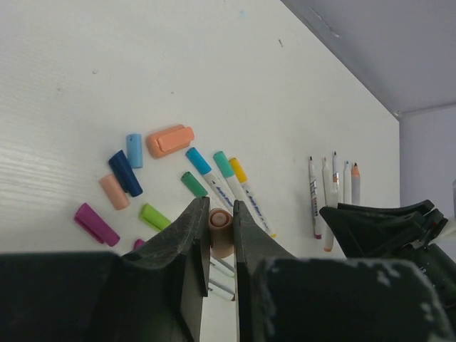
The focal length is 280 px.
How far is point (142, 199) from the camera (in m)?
0.256
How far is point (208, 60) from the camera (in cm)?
32.2
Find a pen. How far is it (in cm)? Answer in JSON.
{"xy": [235, 163], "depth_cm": 32.9}
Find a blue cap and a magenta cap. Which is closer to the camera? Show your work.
Blue cap: pixel (194, 156), depth ≈ 29.1 cm
Magenta cap: pixel (87, 219), depth ≈ 21.5 cm
Depths: 21.5 < 29.1
Closer: magenta cap
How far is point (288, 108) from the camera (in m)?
0.428
